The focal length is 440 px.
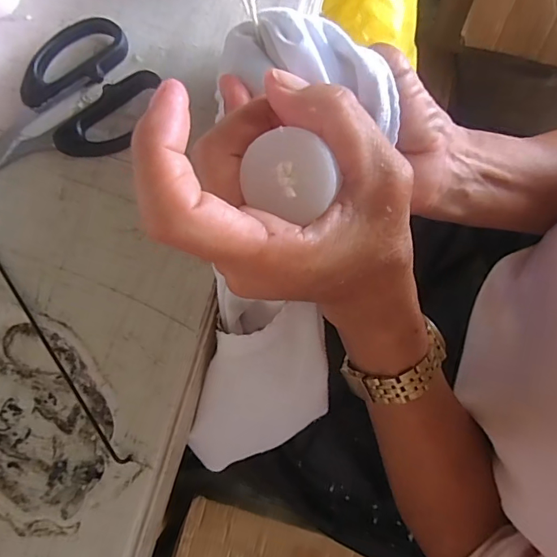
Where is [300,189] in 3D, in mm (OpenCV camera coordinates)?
(7, -30, 150)

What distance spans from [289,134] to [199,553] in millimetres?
782

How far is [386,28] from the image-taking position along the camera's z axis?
0.392m

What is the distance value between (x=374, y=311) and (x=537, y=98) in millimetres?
885

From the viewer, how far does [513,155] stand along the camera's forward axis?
25.7 cm

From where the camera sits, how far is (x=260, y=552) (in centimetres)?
74.6

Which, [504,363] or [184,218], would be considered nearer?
[184,218]

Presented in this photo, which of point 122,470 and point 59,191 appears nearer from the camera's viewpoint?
point 122,470

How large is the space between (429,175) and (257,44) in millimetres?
102

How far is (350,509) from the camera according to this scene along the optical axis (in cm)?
36.3

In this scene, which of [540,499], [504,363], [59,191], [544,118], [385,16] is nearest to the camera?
[540,499]

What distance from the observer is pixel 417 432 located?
23.3 cm

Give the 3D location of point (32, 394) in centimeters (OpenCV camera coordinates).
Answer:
(-11.9, 5.6, 21.0)

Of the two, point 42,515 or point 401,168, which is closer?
point 401,168

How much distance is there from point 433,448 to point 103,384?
169 mm

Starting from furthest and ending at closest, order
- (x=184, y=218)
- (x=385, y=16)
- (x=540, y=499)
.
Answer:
(x=385, y=16) → (x=540, y=499) → (x=184, y=218)

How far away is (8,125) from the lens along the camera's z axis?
231 mm

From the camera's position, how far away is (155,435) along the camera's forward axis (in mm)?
207

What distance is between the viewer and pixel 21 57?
0.238m

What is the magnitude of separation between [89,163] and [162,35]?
8.4 cm

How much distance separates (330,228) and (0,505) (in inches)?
7.55

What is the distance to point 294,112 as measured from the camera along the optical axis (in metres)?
0.149

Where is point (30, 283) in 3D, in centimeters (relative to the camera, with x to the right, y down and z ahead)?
(-12.3, 0.3, 21.6)
